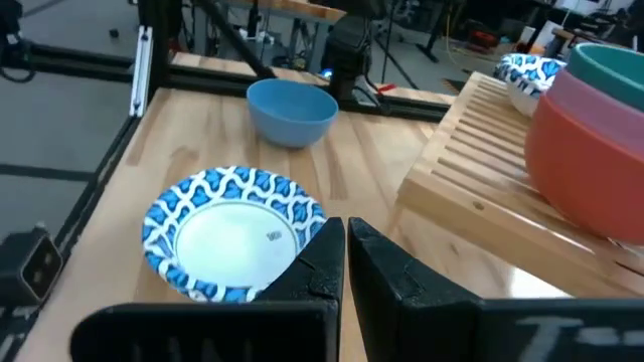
the red bowl at pixel (583, 172) or the blue bowl at pixel (292, 109) nearer to camera
Tell me briefly.
The red bowl.
Please work out how wide the blue bowl at pixel (292, 109) is. Tell me briefly.
Approximately 0.129 m.
Which one's nearer, the pink bowl at pixel (604, 106) or the patterned bowl at pixel (233, 230)? Tell me briefly.
It's the pink bowl.
